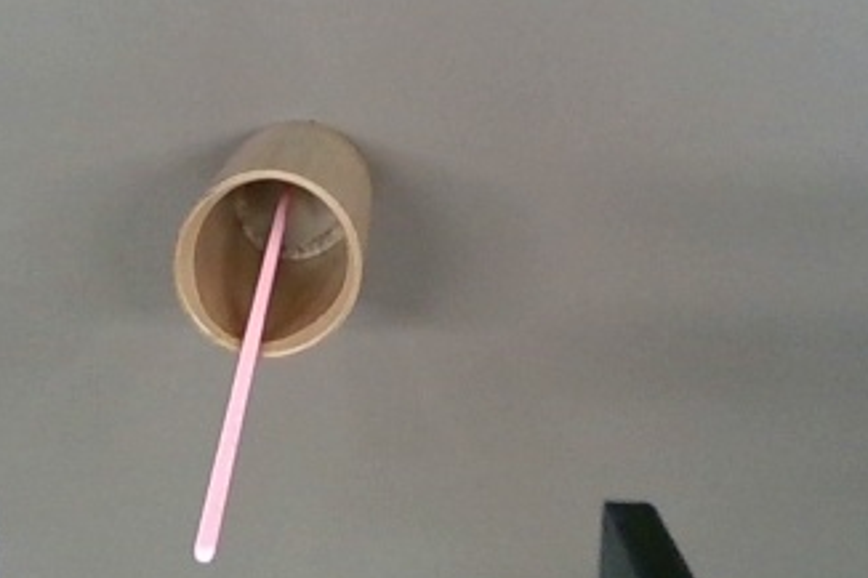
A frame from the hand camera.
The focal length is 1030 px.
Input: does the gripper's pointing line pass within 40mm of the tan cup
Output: Nope
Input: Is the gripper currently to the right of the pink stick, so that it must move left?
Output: Yep
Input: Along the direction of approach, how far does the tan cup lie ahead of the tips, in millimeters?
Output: 339
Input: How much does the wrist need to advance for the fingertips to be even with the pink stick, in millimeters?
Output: 326
